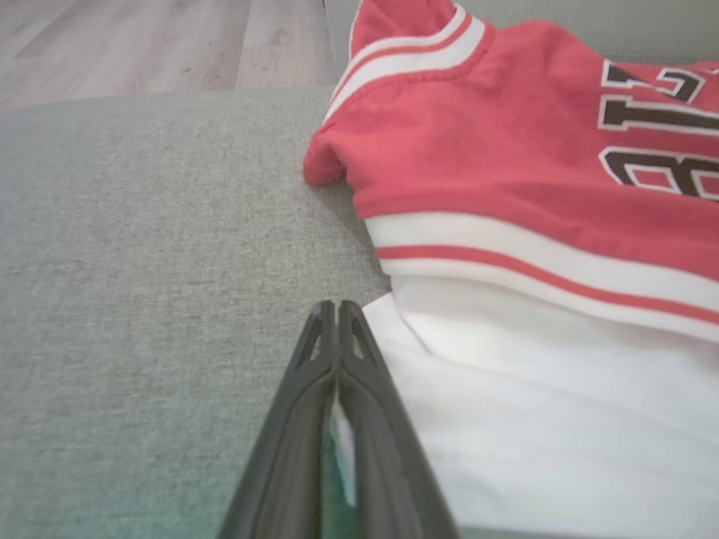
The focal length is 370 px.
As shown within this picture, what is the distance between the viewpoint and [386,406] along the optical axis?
69 millimetres

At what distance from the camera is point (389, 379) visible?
76mm

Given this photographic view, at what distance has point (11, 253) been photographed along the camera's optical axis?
0.124 m

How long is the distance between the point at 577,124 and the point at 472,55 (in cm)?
5.1

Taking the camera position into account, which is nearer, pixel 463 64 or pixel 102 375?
pixel 102 375

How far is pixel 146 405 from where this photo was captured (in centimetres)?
8.9

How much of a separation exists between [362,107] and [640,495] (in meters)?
0.130

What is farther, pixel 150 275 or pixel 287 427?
pixel 150 275

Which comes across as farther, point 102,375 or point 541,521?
point 102,375

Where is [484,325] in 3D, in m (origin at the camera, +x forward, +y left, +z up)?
(0.101, -0.034, -0.015)

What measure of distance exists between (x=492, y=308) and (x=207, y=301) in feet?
0.275

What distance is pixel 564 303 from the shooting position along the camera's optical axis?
9.9 centimetres

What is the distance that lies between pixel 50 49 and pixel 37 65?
0.131m

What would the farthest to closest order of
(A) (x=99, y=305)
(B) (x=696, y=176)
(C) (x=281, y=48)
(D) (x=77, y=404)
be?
(C) (x=281, y=48)
(B) (x=696, y=176)
(A) (x=99, y=305)
(D) (x=77, y=404)

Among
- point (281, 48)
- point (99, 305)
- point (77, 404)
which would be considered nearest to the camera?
point (77, 404)

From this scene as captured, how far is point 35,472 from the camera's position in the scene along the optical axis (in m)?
0.078

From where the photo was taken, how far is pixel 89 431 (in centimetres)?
8.5

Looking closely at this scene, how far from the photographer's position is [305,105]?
204 mm

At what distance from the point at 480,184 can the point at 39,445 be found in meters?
0.137

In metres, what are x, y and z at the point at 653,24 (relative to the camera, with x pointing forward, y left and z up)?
(0.394, -0.310, 0.259)

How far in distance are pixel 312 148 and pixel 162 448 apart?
0.106 metres

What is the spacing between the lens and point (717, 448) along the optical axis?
8.2 centimetres

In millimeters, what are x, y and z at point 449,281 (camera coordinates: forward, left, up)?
(103, -25, -3)
